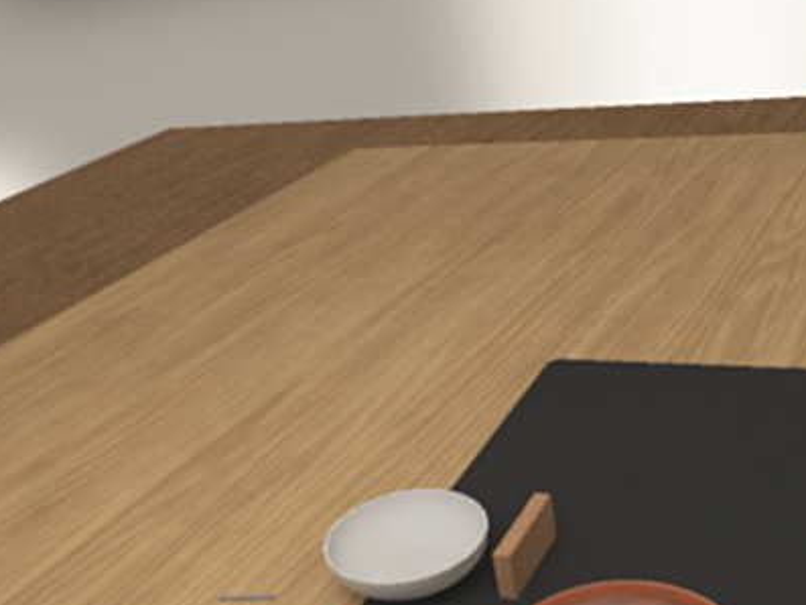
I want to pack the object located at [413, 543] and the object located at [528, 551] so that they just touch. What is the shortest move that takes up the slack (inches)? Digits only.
0.6

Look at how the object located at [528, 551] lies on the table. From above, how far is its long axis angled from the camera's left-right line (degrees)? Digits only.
62

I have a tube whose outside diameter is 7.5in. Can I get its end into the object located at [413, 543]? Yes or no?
No

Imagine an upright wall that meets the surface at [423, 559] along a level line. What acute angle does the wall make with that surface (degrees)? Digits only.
90

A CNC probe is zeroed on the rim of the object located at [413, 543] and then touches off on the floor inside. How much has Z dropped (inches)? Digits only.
1.2

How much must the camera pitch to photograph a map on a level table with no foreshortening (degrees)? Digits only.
69

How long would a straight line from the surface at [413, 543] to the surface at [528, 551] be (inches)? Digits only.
4.0

